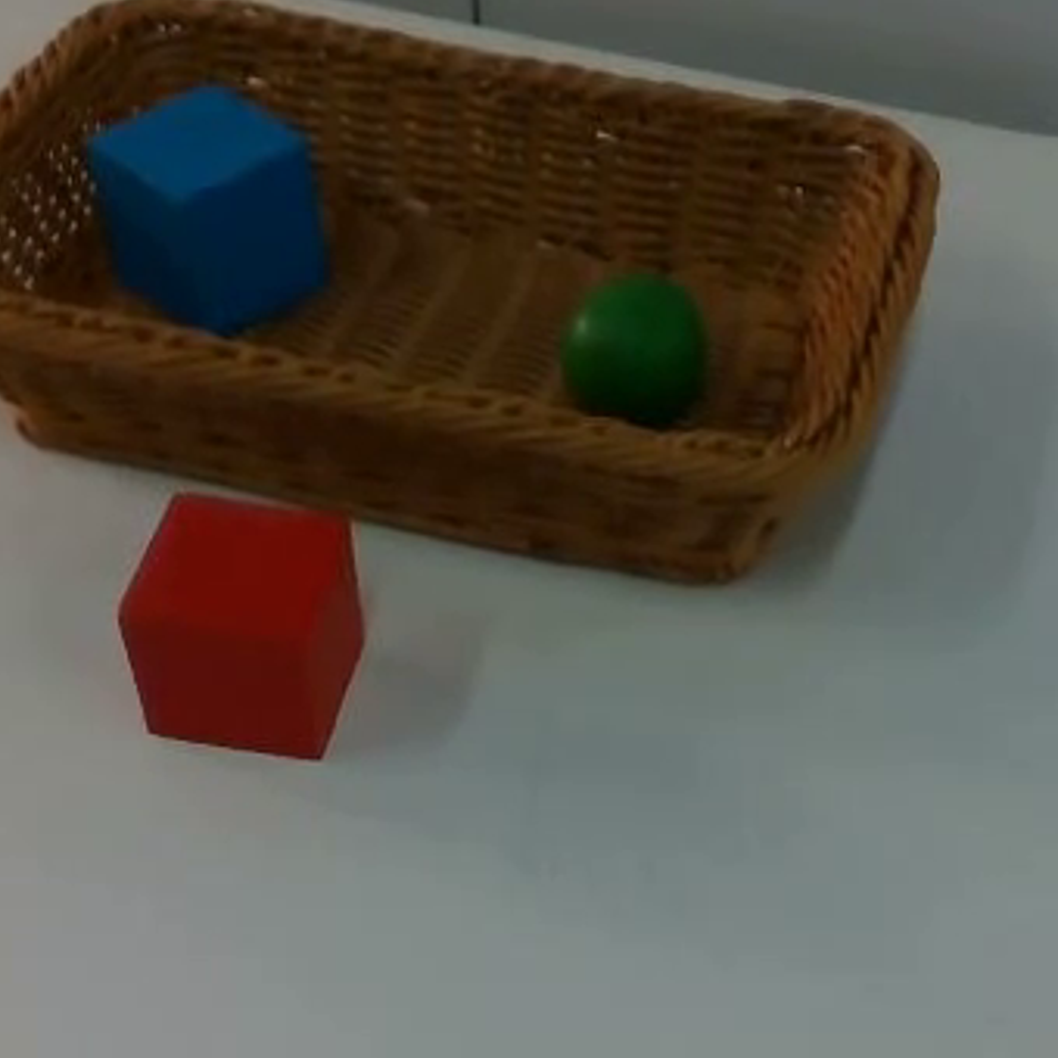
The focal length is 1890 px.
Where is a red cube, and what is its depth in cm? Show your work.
Pixel: (247, 627)
Opposite edges: (223, 744), (259, 504)
Span in pixels = √((259 - 223)² + (744 - 504)²) = 243 px
True span ≈ 6.5 cm
Distance from the camera = focal length · true span / span in pixels = 1890 · 6.5 / 243 = 50.6 cm
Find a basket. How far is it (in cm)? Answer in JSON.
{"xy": [402, 458], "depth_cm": 54.0}
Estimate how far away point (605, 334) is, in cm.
55.6
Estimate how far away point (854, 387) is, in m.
0.518
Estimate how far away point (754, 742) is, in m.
0.525
